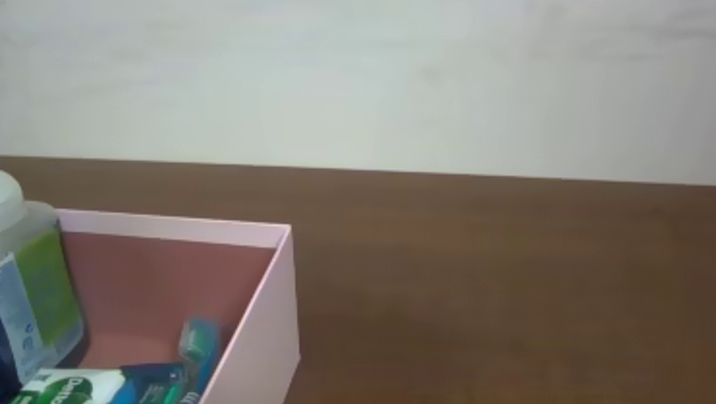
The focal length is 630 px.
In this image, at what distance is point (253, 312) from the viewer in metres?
0.276

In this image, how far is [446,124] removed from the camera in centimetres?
61.9

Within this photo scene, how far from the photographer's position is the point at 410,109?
0.617 m

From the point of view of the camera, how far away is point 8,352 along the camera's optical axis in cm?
31.2

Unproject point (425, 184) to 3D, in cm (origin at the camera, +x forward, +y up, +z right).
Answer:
(61.7, 1.6, 6.3)

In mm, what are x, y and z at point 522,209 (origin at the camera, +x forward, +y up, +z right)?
(567, -8, 140)

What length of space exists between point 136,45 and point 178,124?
0.297ft

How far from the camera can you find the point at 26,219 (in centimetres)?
31.8

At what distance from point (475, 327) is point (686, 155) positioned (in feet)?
1.022

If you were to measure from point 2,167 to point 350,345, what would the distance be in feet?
1.662

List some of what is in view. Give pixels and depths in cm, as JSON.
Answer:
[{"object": "container", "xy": [253, 360], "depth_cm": 28.2}]

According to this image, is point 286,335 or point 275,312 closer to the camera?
point 275,312

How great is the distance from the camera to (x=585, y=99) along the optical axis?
0.592m

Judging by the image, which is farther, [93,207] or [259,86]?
[259,86]

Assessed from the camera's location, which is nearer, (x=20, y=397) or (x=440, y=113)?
(x=20, y=397)

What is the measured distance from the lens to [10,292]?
12.05 inches

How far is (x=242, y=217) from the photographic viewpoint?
55.4cm

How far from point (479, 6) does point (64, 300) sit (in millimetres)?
419
